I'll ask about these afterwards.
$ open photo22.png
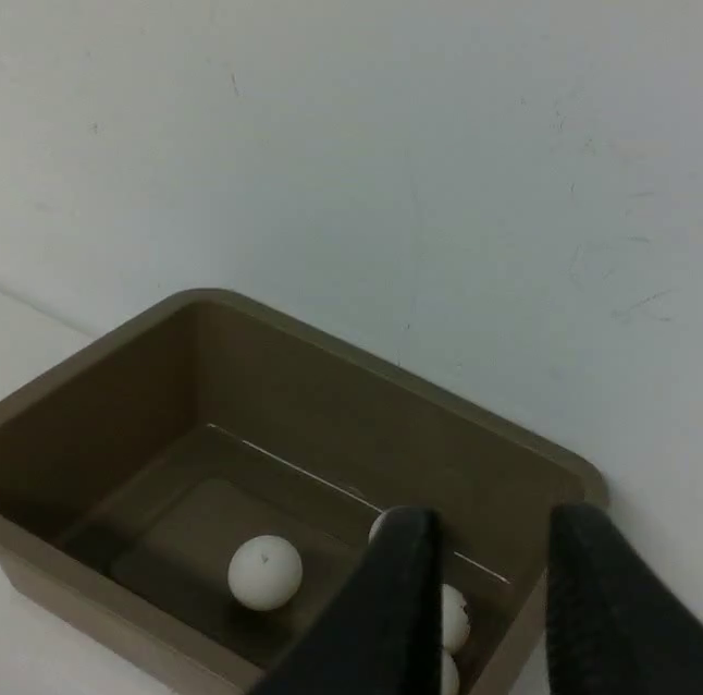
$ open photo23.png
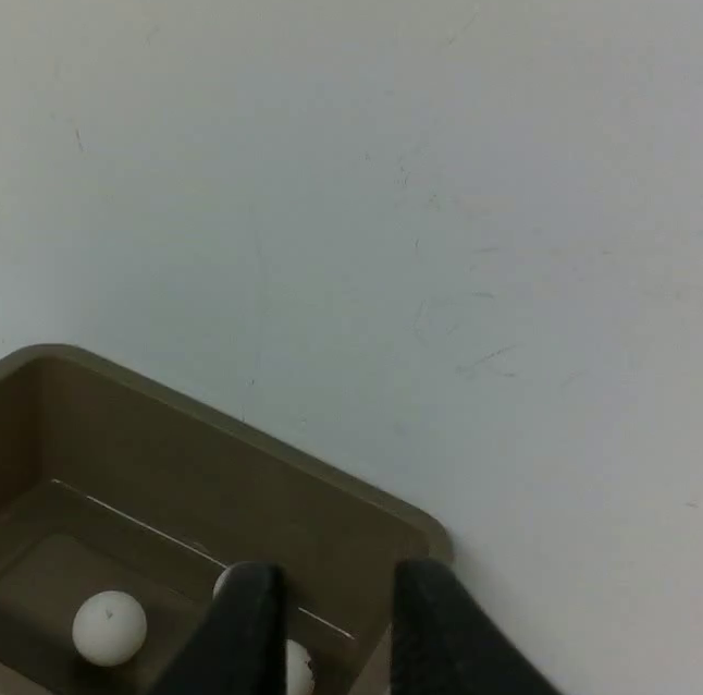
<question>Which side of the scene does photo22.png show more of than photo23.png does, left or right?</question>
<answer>Left</answer>
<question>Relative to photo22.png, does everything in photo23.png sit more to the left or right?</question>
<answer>Left</answer>
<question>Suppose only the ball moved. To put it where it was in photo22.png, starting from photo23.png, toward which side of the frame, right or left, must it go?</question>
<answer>Right</answer>
